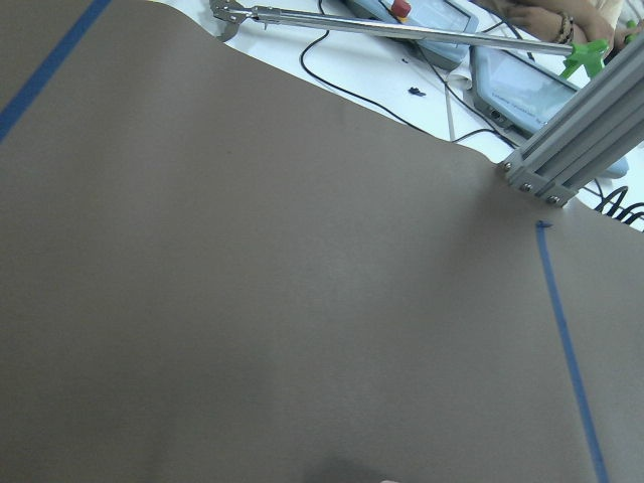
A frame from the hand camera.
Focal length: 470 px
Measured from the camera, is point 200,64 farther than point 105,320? Yes
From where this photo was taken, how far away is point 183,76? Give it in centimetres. 34.1
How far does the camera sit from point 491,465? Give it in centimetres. 26.7
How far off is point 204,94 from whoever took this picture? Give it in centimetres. 34.0
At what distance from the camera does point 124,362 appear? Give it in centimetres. 21.8
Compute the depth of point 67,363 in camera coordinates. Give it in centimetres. 20.8
